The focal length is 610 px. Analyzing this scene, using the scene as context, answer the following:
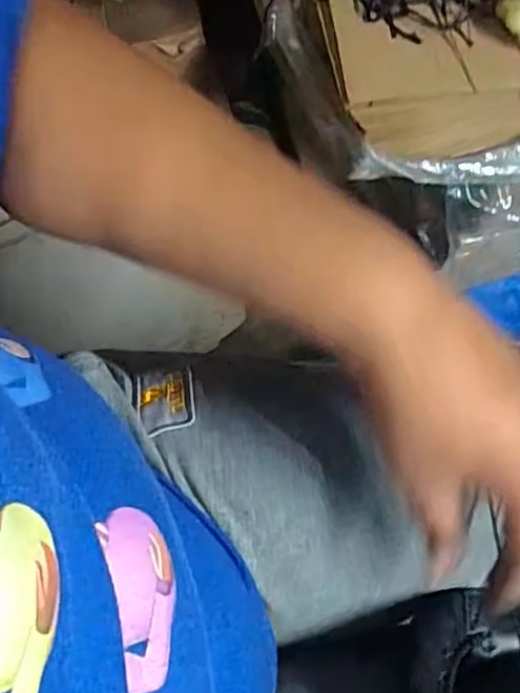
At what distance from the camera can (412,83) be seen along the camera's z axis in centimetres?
36.1

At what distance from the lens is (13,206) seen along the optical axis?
259 mm

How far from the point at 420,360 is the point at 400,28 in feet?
0.860

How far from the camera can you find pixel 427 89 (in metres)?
0.362

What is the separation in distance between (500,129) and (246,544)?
301 mm

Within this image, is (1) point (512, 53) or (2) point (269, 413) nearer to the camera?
(2) point (269, 413)

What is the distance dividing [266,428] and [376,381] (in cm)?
10.3

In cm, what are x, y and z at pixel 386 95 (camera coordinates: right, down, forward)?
(7.8, -15.7, 36.2)

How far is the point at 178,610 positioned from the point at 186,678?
0.78 inches

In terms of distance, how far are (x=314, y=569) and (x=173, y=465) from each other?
0.286 ft

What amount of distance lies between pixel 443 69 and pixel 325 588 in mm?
309

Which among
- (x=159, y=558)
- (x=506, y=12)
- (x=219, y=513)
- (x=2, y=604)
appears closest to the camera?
(x=2, y=604)

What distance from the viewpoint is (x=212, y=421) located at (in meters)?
0.320

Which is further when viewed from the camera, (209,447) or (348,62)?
(348,62)

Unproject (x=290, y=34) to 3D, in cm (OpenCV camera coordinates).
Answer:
(2.1, -21.6, 40.1)

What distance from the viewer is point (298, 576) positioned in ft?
1.032

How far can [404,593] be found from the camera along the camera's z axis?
0.322 meters

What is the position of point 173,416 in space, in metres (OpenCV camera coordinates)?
(-0.045, 0.036, 0.325)

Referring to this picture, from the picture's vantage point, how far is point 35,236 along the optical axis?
57.4 centimetres

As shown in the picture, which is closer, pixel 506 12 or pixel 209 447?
pixel 209 447

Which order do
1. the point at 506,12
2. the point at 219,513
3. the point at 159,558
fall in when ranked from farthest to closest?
1. the point at 506,12
2. the point at 219,513
3. the point at 159,558

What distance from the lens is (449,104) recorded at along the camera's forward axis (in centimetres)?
36.5

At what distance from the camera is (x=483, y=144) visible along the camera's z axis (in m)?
0.391
